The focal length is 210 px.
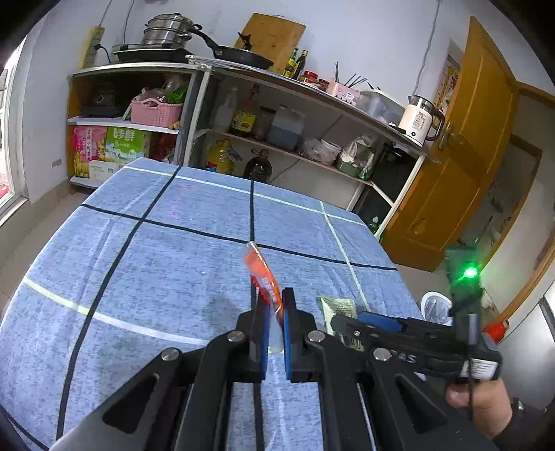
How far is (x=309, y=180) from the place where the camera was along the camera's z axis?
132.1 centimetres

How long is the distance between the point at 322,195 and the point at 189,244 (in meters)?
1.25

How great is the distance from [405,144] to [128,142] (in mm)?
1337

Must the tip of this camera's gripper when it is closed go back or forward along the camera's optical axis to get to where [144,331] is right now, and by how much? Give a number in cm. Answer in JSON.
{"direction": "forward", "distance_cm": 1.9}

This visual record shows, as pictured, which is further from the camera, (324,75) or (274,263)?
(324,75)

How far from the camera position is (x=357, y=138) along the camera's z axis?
0.93m

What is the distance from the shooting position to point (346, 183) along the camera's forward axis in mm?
1330

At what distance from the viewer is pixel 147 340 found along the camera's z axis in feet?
0.47

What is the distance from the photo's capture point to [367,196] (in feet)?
4.08

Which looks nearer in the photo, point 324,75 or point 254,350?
point 254,350

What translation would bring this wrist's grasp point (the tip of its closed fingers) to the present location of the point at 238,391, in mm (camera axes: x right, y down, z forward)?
(-29, 92, 10)

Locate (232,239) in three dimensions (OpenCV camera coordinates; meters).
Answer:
(-0.059, 0.002, 0.292)

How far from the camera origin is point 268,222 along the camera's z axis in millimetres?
357

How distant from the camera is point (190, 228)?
279 millimetres

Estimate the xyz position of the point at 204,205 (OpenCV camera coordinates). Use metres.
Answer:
(-0.114, -0.053, 0.333)

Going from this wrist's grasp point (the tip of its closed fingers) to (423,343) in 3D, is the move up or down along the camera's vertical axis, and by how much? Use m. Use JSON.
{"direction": "down", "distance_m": 0.044}

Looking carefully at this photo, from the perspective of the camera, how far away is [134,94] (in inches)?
24.78

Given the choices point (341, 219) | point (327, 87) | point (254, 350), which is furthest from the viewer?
point (327, 87)

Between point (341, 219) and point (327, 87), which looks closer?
point (341, 219)

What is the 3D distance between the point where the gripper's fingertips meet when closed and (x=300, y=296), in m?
0.13

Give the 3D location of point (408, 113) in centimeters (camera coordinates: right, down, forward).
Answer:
(60.9, -56.5, 70.4)

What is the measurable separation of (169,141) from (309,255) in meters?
0.90

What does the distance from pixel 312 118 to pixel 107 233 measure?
118.0 cm

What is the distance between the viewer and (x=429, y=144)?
84.6 centimetres

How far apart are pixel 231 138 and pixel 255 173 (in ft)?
0.78

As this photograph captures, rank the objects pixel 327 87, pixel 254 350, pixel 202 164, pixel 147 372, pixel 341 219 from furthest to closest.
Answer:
pixel 202 164 > pixel 327 87 > pixel 341 219 > pixel 254 350 > pixel 147 372

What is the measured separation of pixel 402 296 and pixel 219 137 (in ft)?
3.67
